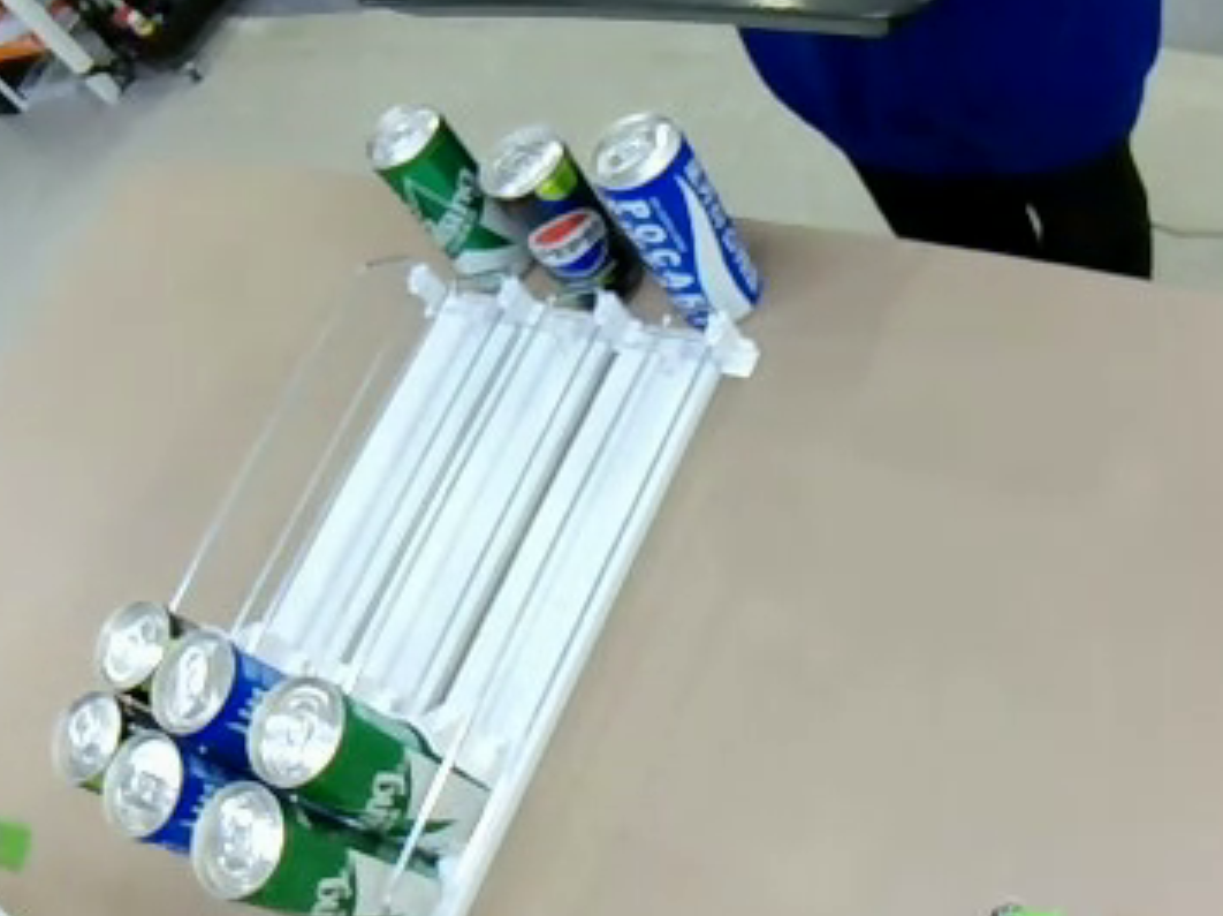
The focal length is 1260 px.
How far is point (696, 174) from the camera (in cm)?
64.1
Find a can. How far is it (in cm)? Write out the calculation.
Position in the image: (661, 198)
Endpoints: (634, 244), (715, 198)
Apparent span = sqrt((715 - 634)^2 + (244 - 198)^2) = 93 px
Real span ≈ 4.9 cm
Distance from the camera = focal length * real span / apparent span = 1260 * 4.9 / 93 = 66.4 cm
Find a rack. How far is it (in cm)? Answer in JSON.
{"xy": [433, 520], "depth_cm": 73.0}
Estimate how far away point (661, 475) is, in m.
0.68
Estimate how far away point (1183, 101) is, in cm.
171.9
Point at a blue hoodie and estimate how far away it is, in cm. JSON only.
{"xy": [1017, 77], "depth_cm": 82.5}
